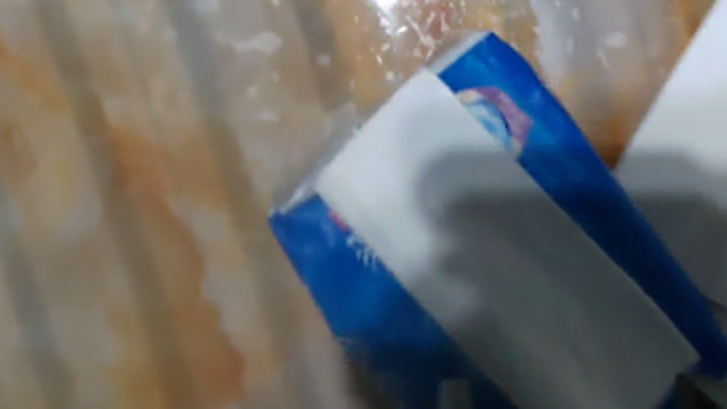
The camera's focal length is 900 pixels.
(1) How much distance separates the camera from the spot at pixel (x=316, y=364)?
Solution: 13.8 in.
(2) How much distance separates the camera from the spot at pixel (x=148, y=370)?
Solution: 14.0 in.
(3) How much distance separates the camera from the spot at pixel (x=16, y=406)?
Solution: 14.2 in.
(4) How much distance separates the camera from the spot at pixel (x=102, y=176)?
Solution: 13.6 in.
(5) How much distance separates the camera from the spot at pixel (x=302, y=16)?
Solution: 13.0 in.
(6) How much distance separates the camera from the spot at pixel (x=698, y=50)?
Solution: 12.7 in.
